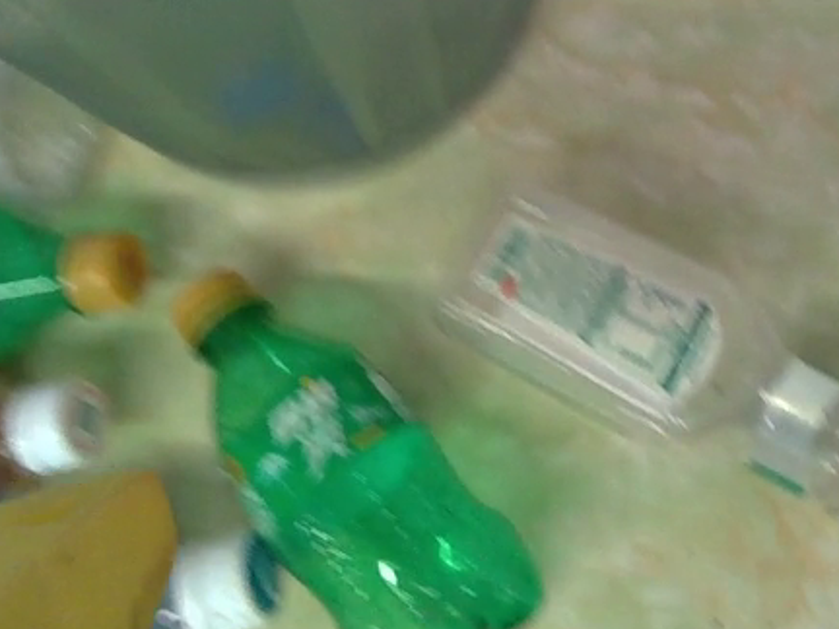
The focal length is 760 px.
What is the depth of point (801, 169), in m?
0.304
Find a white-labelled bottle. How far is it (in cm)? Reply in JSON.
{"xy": [222, 596], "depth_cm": 22.7}
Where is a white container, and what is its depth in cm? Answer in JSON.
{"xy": [614, 321], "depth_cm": 23.1}
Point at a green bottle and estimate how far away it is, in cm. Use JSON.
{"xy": [424, 573], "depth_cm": 21.3}
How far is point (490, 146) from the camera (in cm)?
32.2
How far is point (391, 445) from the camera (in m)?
0.231
